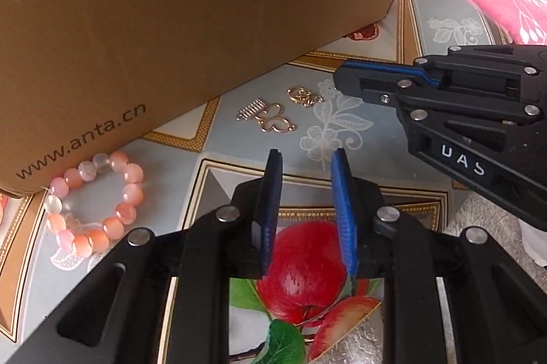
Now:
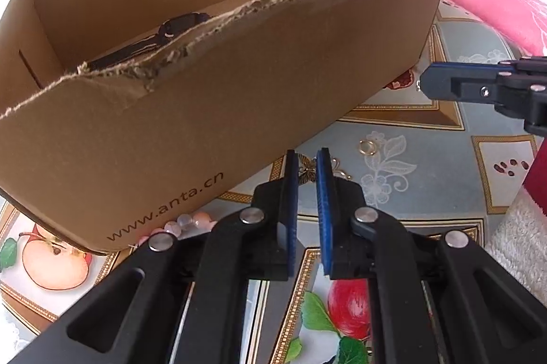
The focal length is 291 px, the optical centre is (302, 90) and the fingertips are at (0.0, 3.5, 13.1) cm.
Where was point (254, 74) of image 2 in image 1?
out of view
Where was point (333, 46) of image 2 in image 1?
out of view
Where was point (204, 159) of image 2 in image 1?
[122, 83]
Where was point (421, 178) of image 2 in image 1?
[378, 138]
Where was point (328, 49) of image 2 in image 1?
out of view
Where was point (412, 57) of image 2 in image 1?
[378, 9]
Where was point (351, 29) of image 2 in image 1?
out of view
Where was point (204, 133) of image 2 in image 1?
[117, 47]
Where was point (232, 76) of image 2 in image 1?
out of view
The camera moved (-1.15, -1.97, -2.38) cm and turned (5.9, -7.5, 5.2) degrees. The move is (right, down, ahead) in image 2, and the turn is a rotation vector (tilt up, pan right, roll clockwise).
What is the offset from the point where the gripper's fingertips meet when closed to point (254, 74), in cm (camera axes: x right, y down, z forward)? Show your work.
In image 1: out of view, so can't triangulate
Estimated depth ~ 12.0 cm
Right of the camera = (x - centre x) * depth / focal length = (254 - 302) * 12.0 / 291 = -2.0 cm
Down from the camera = (y - centre y) * depth / focal length = (74 - 90) * 12.0 / 291 = -0.7 cm
Offset = (right, down, depth) - fingertips = (-2.0, -0.7, 12.0) - (0.0, 3.5, 13.1) = (-2.0, -4.2, -1.1) cm
Would the fingertips close on that exact spot? no
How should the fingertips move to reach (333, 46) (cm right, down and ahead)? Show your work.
In image 1: out of view, so can't triangulate
Estimated depth ~ 14.8 cm
Right of the camera = (x - centre x) * depth / focal length = (333 - 302) * 14.8 / 291 = 1.6 cm
Down from the camera = (y - centre y) * depth / focal length = (46 - 90) * 14.8 / 291 = -2.2 cm
Offset = (right, down, depth) - fingertips = (1.6, -2.2, 14.8) - (0.0, 3.5, 13.1) = (1.6, -5.7, 1.7) cm
Would the fingertips close on that exact spot? no
